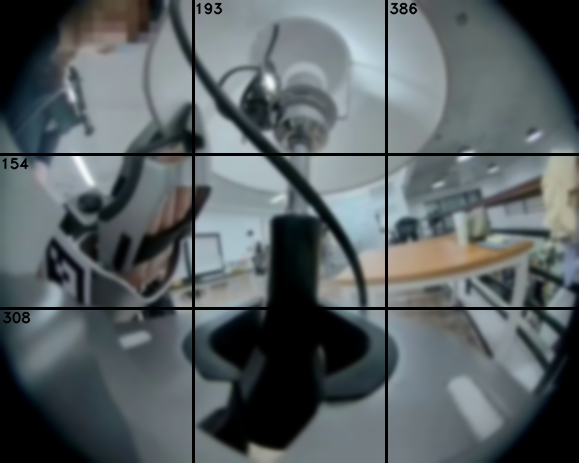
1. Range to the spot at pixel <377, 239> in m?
4.01m.
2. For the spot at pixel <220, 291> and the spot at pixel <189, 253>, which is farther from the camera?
The spot at pixel <220, 291>.
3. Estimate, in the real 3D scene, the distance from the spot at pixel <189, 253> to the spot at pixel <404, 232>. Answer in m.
3.77m.
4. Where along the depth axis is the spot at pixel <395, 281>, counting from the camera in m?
0.47m.
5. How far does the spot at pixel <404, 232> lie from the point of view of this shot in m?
2.53m.
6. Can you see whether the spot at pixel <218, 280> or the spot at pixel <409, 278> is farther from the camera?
The spot at pixel <218, 280>.
